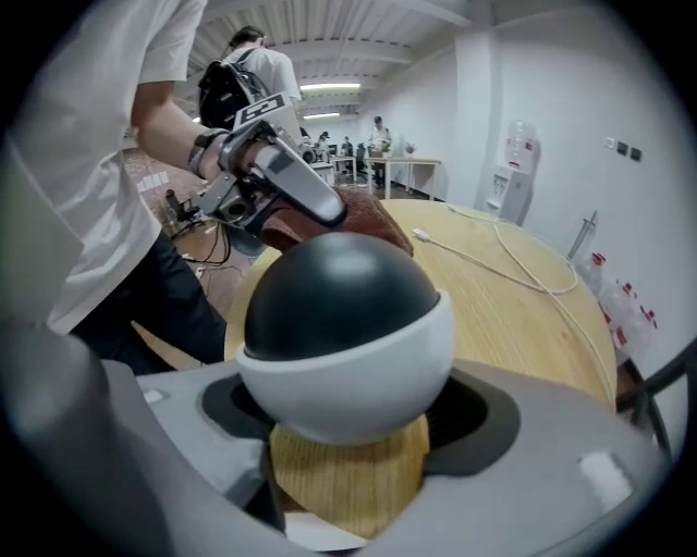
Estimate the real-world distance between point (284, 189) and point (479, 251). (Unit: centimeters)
26.8
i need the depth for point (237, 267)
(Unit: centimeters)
146.6
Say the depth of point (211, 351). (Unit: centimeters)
26.4
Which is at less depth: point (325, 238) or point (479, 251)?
point (325, 238)
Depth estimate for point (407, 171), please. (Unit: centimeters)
280.7
